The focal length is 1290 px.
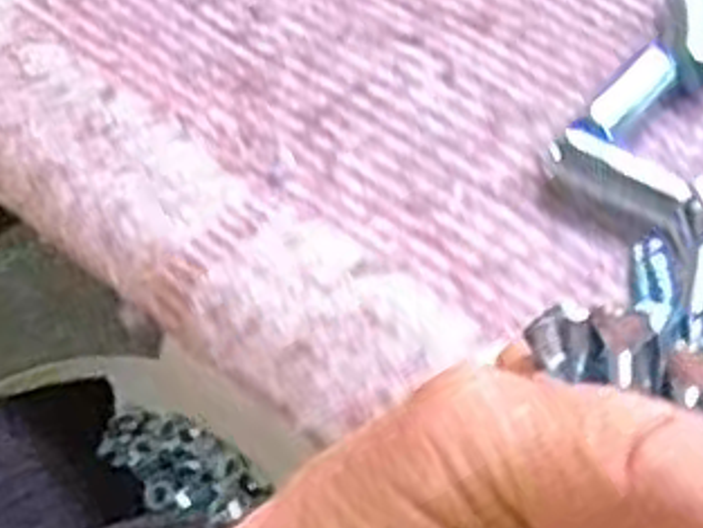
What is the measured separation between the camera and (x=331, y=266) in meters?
0.296

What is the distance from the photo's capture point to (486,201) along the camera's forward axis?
314mm

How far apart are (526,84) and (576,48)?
1.9 centimetres

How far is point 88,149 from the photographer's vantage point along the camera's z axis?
0.319m

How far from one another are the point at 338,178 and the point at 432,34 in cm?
5.5

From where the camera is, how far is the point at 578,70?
0.340 m

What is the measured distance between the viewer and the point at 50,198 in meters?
0.315

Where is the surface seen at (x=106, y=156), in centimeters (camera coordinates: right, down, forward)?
(-6.0, -2.6, 31.8)

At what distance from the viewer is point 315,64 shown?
1.125 feet

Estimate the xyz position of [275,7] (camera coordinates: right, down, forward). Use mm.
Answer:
(-21, -71, 357)

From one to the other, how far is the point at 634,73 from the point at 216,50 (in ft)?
0.364

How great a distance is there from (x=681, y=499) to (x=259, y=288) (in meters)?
0.148

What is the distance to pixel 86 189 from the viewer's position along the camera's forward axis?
1.029 feet

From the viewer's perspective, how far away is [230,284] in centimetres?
29.4

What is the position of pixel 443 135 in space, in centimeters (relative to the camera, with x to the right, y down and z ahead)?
(2.3, -3.2, 32.6)

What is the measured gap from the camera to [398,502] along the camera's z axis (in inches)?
7.03

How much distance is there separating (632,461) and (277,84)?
197 millimetres
